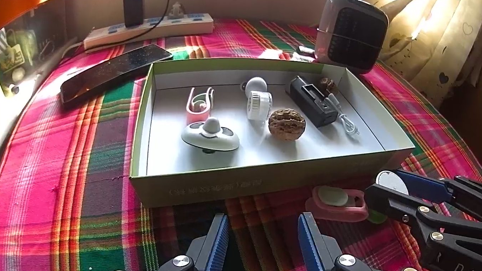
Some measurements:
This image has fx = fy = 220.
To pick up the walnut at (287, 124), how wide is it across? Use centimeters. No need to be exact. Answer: Approximately 3cm
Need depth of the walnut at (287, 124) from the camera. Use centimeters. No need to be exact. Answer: Approximately 18cm
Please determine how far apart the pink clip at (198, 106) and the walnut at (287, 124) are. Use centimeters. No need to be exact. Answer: Approximately 8cm
